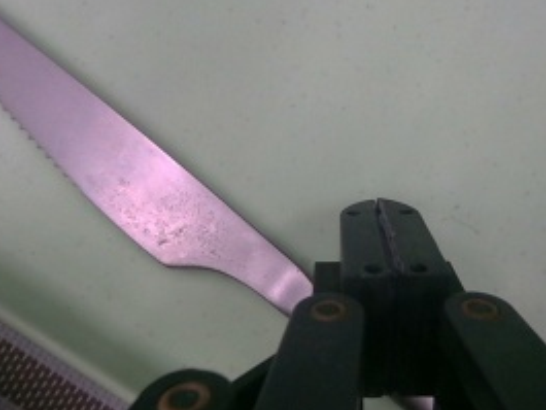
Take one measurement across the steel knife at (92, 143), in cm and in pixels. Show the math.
Real size ≈ 2.0 cm
Opposite edges: (66, 174), (118, 113)
Size in pixels = √((118 − 66)² + (174 − 113)²) = 80 px
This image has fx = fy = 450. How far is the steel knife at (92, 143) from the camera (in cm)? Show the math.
Depth = focal length × real size / size in pixels = 450 × 2.0 / 80 = 11.2 cm
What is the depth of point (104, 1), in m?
0.116
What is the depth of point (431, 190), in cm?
11.5
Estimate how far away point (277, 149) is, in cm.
11.5
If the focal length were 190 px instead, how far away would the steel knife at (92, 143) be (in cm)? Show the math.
Depth = focal length × real size / size in pixels = 190 × 2.0 / 80 = 4.8 cm
